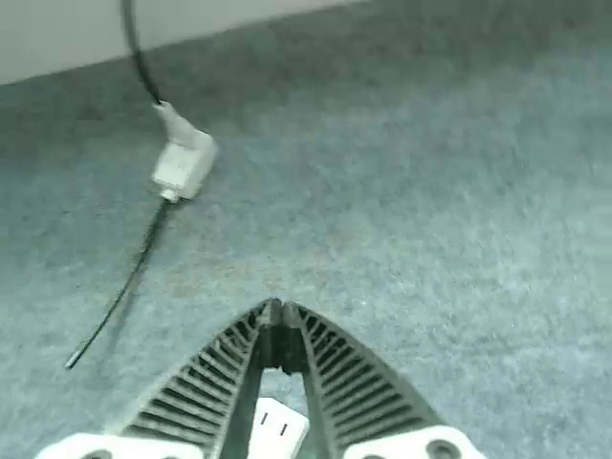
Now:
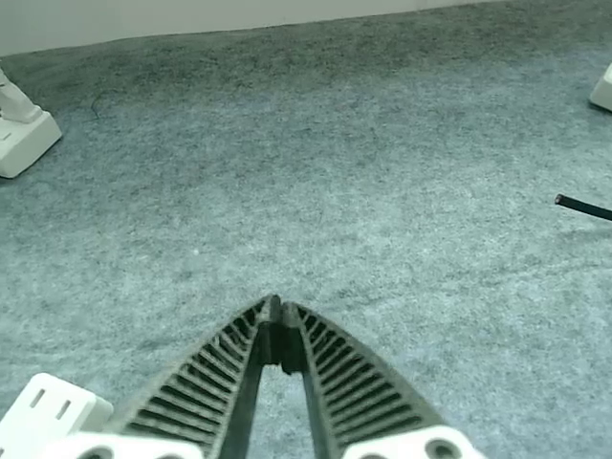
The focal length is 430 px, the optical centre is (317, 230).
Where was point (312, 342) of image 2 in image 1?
on the gripper
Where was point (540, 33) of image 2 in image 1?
out of view
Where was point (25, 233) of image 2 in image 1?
[210, 256]
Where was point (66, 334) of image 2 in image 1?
hidden
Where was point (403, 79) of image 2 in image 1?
[544, 74]
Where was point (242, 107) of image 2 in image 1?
[378, 115]
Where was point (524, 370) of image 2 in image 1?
out of view
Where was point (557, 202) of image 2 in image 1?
out of view
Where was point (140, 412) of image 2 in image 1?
on the gripper
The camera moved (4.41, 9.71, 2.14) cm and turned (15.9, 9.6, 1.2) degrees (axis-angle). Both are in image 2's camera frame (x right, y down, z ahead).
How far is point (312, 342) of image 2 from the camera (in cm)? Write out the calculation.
Same point in image 1: it moves with the camera, so can't triangulate
Estimated depth ≈ 10.3 cm
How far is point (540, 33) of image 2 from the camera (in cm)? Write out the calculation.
Same point in image 1: out of view, so can't triangulate
Estimated depth ≈ 38.8 cm
